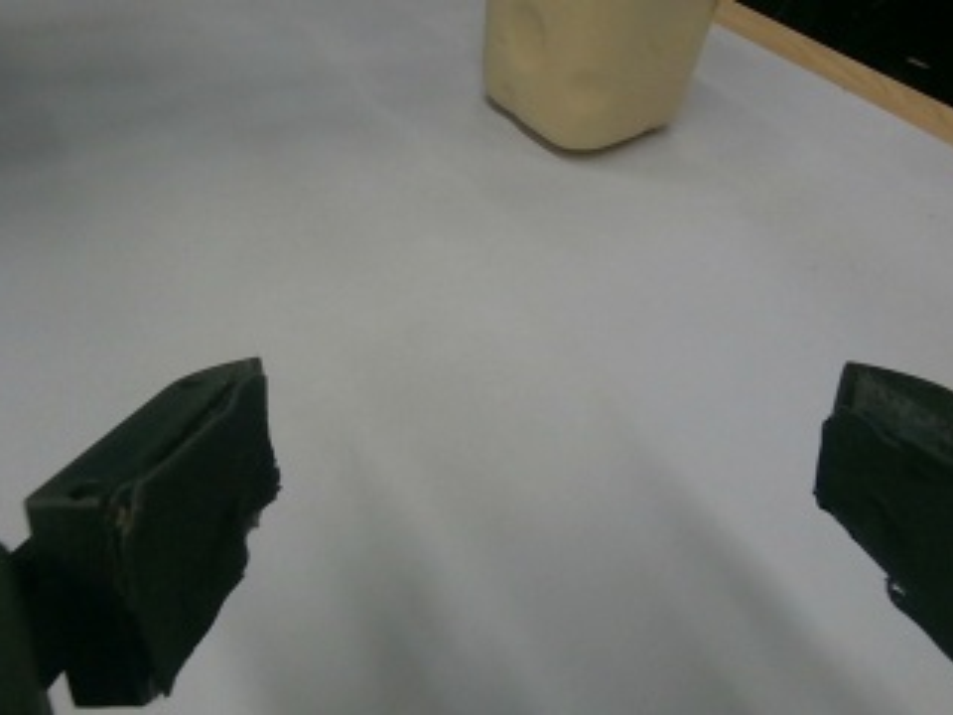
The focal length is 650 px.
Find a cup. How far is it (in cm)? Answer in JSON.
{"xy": [594, 70], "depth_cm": 27.1}
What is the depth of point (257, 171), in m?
0.280
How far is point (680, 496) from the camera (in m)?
0.193
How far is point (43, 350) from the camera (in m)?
0.207
